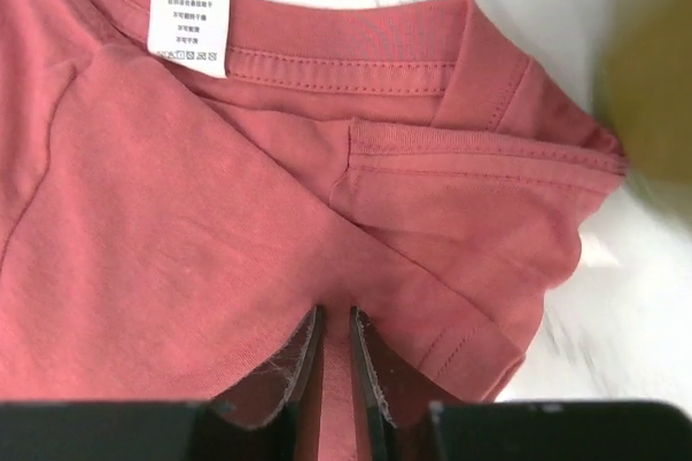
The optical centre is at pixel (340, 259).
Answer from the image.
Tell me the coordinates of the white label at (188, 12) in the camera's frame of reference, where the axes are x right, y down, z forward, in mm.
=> (-53, -86, 154)
